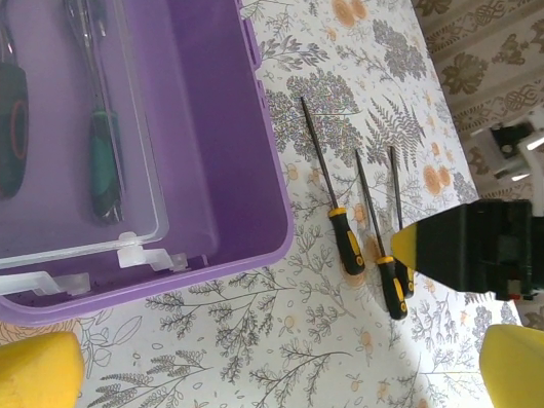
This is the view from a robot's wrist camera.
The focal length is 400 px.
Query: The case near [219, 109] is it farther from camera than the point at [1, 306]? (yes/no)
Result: yes
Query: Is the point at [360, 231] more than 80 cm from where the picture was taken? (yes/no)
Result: no
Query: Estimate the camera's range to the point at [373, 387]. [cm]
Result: Close to 34.8 cm.
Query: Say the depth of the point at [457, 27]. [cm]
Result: 63.7 cm.
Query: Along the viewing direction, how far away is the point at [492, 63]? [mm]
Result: Close to 609 mm.
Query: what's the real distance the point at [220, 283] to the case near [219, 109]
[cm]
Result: Roughly 11.7 cm.
